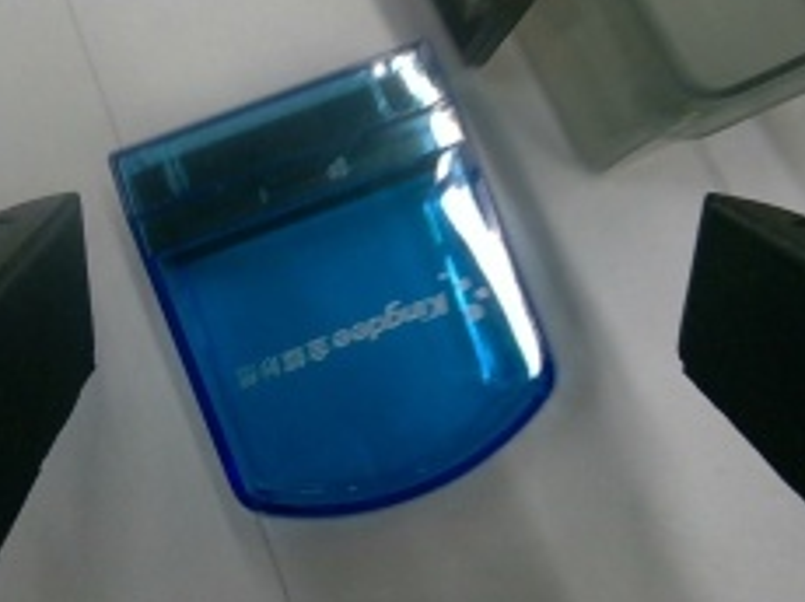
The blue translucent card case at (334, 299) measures 0.049 m across.
